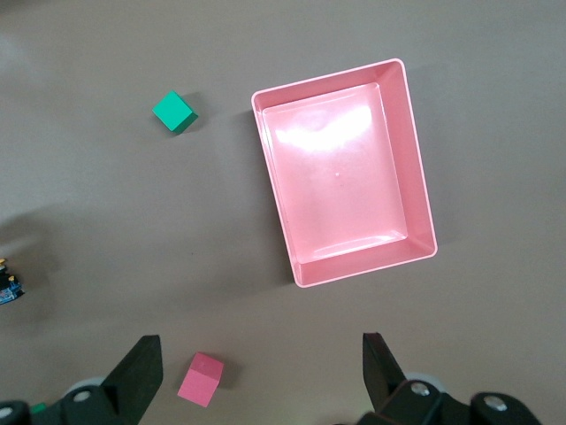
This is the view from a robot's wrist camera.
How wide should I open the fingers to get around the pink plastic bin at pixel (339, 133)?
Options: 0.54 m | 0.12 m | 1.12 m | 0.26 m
0.26 m
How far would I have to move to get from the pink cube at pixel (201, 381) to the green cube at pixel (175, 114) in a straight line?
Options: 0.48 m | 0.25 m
0.48 m
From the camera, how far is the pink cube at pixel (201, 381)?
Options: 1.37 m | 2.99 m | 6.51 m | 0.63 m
0.63 m
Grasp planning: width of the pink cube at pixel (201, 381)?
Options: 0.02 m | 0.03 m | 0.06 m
0.06 m
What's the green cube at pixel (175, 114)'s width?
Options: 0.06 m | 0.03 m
0.06 m
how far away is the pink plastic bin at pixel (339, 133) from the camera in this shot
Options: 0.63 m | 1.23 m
0.63 m
